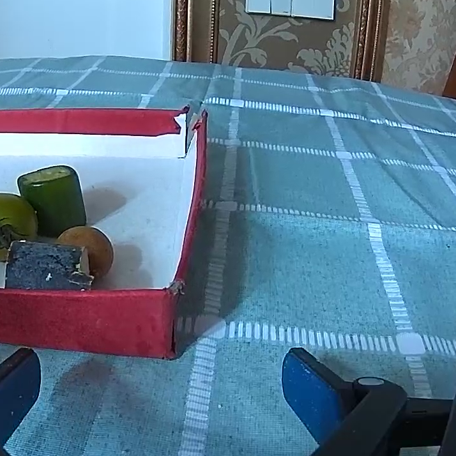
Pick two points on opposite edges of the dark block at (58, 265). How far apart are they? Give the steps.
Actual size ≈ 3.1 cm
Opposite edges: (6, 264), (88, 266)
Size in pixels = √((88 − 6)² + (266 − 264)²) = 82 px
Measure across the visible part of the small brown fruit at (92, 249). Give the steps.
Actual size ≈ 2.5 cm
Opposite edges: (71, 228), (110, 267)
Size in pixels = √((110 − 71)² + (267 − 228)²) = 55 px
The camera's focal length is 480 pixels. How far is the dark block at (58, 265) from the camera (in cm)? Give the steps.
Distance = focal length × actual size / size in pixels = 480 × 3.1 / 82 = 18.1 cm
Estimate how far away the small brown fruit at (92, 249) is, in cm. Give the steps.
Distance = focal length × actual size / size in pixels = 480 × 2.5 / 55 = 21.8 cm
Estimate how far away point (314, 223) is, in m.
0.268
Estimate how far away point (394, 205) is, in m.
0.289
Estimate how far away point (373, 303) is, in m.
0.209
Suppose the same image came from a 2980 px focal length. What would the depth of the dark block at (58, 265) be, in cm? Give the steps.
Distance = focal length × actual size / size in pixels = 2980 × 3.1 / 82 = 112.7 cm
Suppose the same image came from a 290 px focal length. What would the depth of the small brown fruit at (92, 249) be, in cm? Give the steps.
Distance = focal length × actual size / size in pixels = 290 × 2.5 / 55 = 13.2 cm
